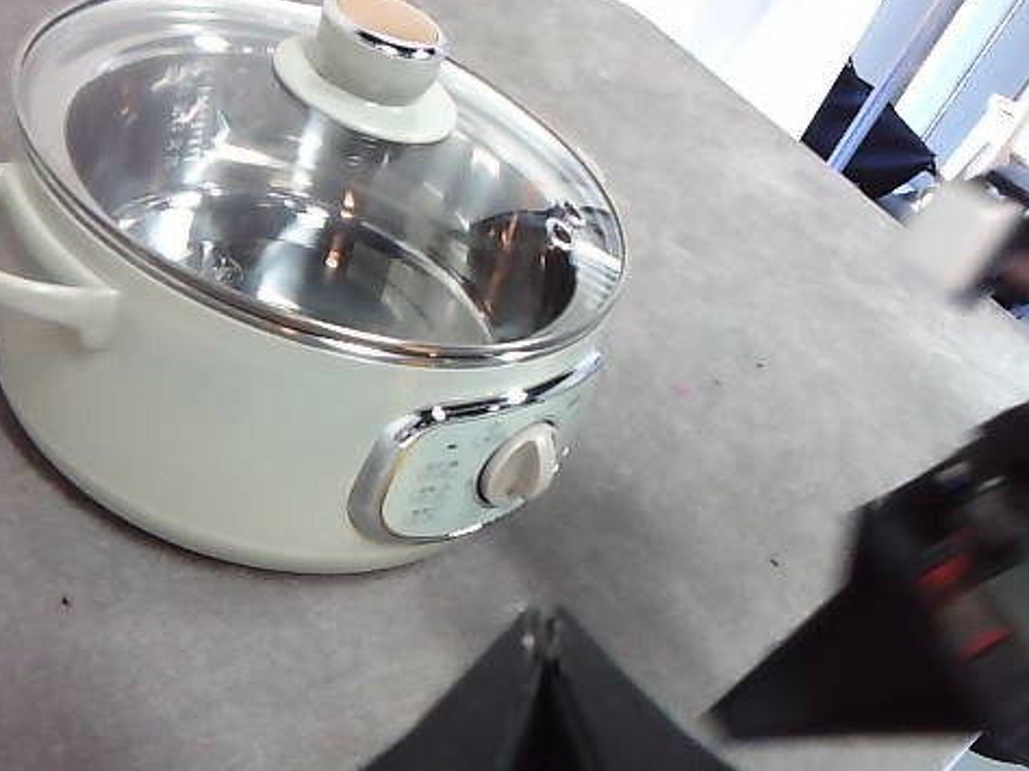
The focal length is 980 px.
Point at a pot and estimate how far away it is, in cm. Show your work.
Location: (224, 409)
Edge pixels: (12, 93), (560, 456)
Span in the image = √((560 - 12)² + (456 - 93)²) = 657 px
Physical span ≈ 22.9 cm
Distance from the camera = focal length × physical span / span in the image = 980 × 22.9 / 657 = 34.2 cm
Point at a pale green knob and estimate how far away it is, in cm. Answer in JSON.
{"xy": [374, 57], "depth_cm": 34.6}
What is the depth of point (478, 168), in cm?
46.8
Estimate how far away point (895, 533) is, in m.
0.271
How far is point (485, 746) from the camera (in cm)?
9.2
